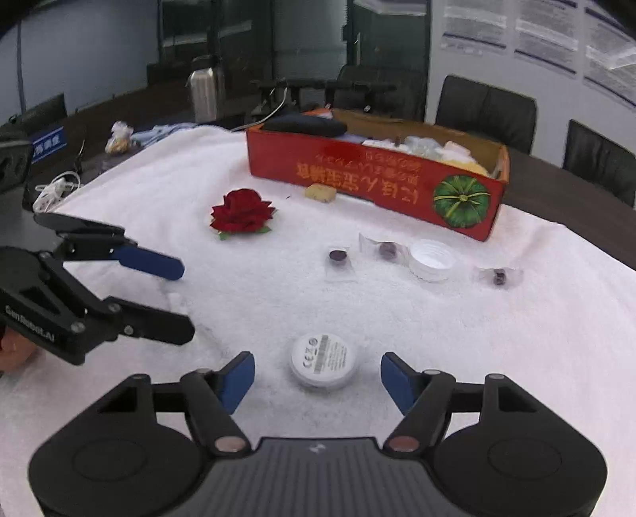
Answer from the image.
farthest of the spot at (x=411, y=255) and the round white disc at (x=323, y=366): the spot at (x=411, y=255)
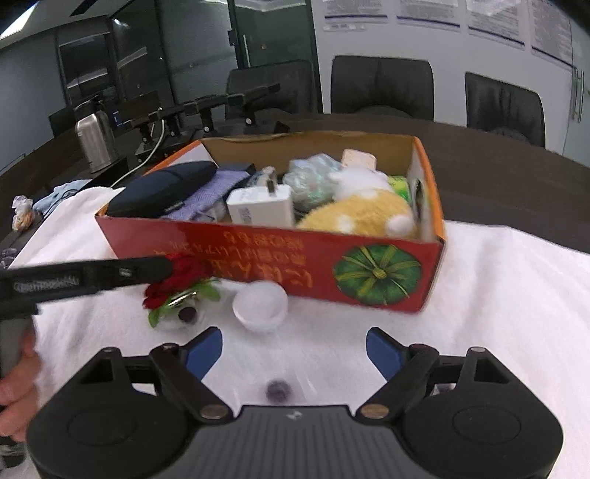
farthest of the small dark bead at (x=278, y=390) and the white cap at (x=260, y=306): the white cap
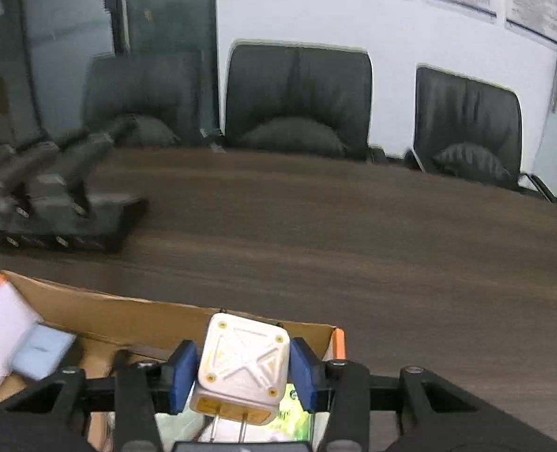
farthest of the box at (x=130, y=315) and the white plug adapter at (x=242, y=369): the box
